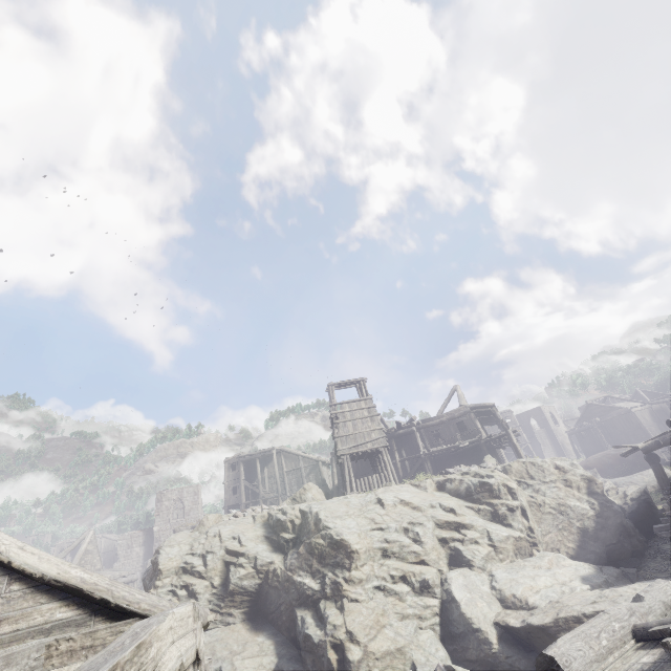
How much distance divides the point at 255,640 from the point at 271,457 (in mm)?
31956

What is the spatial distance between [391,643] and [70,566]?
994cm

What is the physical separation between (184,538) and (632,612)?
55.3 ft

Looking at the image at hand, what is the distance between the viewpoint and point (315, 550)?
43.9 ft

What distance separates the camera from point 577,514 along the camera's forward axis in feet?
55.9

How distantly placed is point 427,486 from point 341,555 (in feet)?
22.1

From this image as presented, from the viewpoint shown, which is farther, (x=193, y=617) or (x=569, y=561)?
(x=569, y=561)

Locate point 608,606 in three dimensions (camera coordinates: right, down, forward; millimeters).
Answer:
(7397, 7340, 9086)

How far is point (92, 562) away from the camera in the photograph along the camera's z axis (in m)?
28.0

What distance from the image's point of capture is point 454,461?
29094 mm

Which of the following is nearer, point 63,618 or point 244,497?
point 63,618

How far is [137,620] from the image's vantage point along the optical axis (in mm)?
5969

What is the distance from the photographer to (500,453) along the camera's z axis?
4059 centimetres

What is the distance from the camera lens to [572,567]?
14.3 meters

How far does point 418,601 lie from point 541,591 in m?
4.22

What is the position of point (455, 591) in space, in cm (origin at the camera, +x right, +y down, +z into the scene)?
(435, 929, 1216)

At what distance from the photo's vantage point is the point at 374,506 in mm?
15578

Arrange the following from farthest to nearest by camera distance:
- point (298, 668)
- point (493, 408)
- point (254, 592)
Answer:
point (493, 408) → point (254, 592) → point (298, 668)

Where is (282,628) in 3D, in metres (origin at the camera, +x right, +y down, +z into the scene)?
(-2.04, 11.30, 12.94)

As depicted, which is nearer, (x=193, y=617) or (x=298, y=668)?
(x=193, y=617)

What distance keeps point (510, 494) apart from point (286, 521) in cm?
1102

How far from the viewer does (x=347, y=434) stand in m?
24.4

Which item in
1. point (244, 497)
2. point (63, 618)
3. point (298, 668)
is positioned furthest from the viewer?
point (244, 497)
